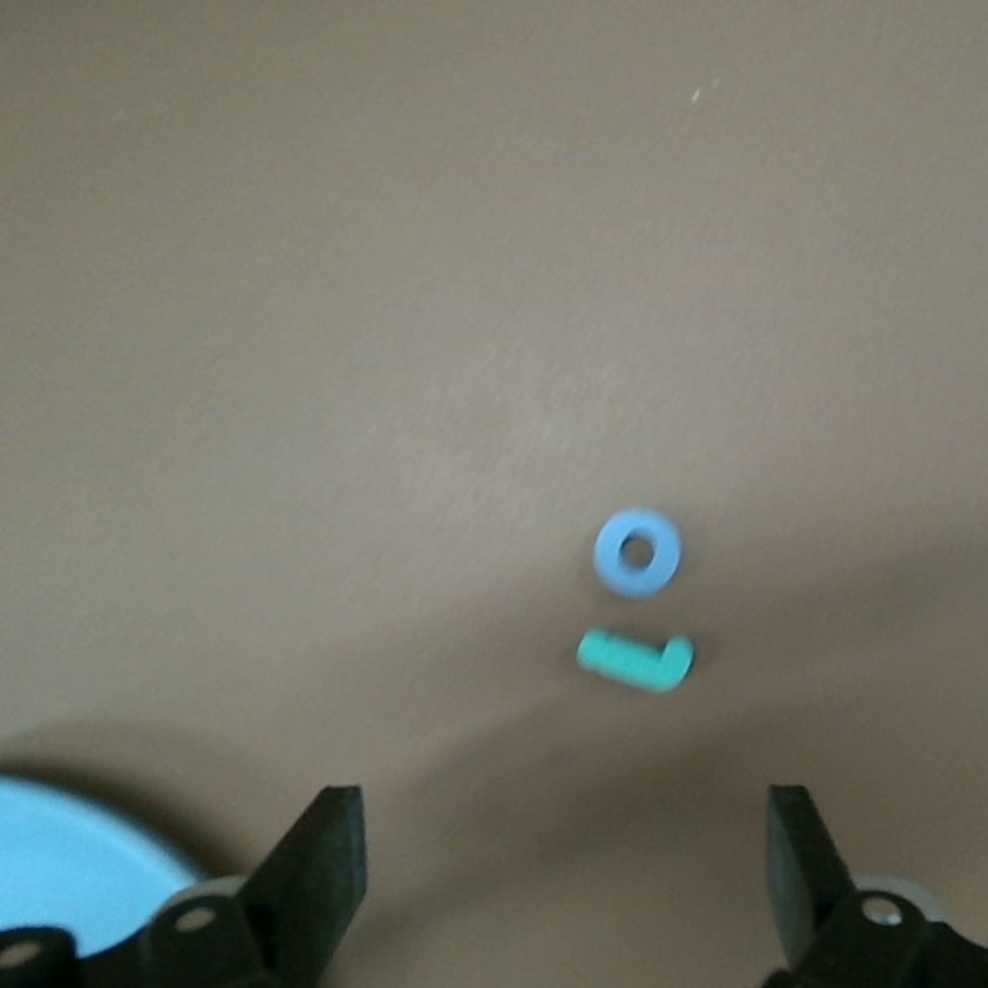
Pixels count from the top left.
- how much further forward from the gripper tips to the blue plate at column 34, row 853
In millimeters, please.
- I'd say 68 millimeters.
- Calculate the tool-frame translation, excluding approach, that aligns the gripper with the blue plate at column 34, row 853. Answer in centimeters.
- The gripper should go 16.1 centimeters to the left and 4.6 centimeters down.
